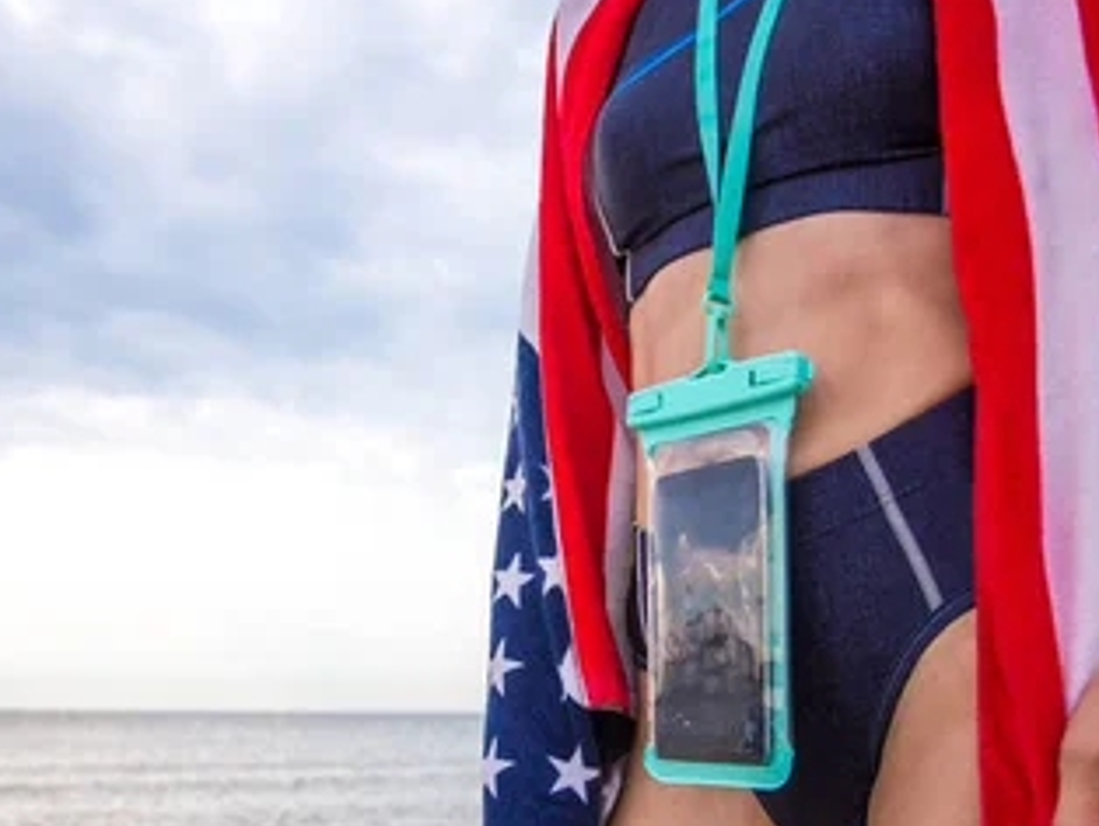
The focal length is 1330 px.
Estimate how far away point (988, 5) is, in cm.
65.0
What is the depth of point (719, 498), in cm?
71.4
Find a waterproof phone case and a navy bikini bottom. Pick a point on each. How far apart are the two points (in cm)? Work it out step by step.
Waterproof phone case: pixel (719, 572), depth ≈ 71.5 cm
Navy bikini bottom: pixel (862, 610), depth ≈ 68.6 cm
Offset in the image plane ≈ 7.3 cm
Depth offset = 71.5 - 68.6 = 2.9 cm
Distance = √(offset in the image plane² + depth offset²) = √(7.3² + 2.9²) = 7.9 cm
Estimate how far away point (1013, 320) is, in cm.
62.2
